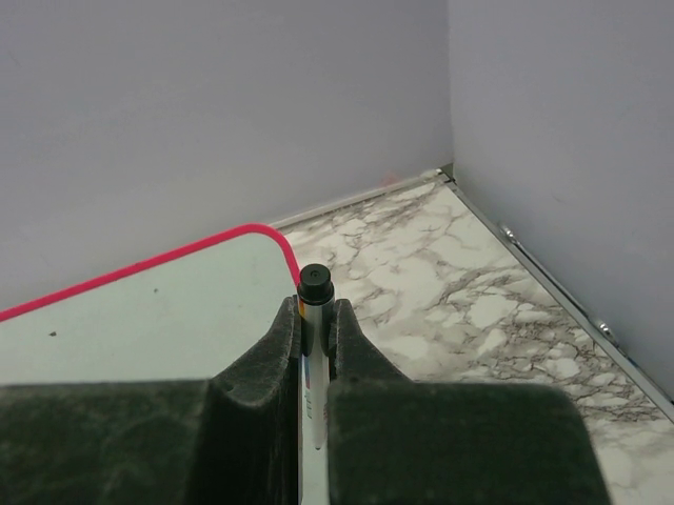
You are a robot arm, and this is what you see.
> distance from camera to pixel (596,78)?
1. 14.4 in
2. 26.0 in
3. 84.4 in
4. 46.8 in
1
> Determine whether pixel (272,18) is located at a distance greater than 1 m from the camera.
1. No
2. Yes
1
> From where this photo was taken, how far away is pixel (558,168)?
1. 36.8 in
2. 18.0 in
2
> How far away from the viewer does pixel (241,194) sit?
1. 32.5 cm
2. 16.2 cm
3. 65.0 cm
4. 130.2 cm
3
